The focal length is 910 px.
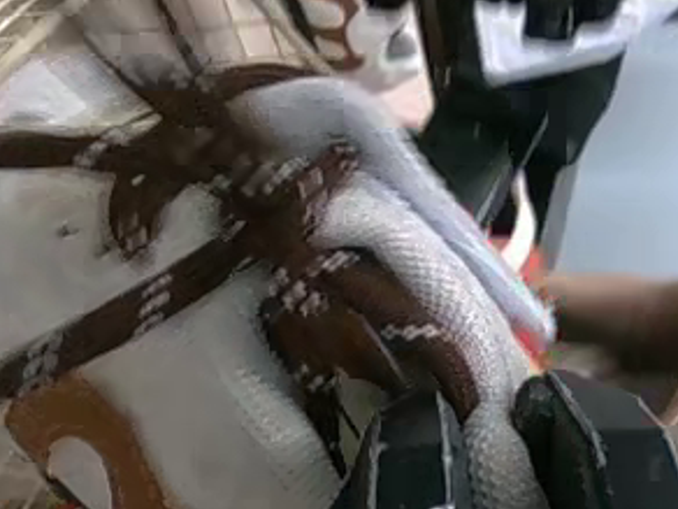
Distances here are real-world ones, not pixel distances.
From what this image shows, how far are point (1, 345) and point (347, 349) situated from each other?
0.05 m

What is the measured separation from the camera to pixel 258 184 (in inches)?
3.99

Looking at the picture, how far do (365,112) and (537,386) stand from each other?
37mm

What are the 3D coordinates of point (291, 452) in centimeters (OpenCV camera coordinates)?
(-0.5, 2.1, 9.6)

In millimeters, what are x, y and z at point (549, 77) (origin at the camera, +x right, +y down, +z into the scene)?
(49, -41, 210)

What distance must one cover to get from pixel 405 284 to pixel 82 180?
0.142ft

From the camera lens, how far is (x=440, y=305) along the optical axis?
0.10 metres

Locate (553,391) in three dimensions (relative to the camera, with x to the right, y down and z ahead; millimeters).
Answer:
(22, 14, 89)

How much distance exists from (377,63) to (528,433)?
45.1cm

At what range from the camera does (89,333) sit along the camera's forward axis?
0.11 metres

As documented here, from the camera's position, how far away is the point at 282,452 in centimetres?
9.7

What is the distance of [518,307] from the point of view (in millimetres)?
109

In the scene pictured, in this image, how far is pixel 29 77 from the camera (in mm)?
131

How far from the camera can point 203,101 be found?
0.11 m

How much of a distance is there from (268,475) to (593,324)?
21.2 cm

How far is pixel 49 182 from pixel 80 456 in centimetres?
3.5

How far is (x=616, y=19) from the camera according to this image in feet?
0.66

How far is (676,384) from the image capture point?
263 mm
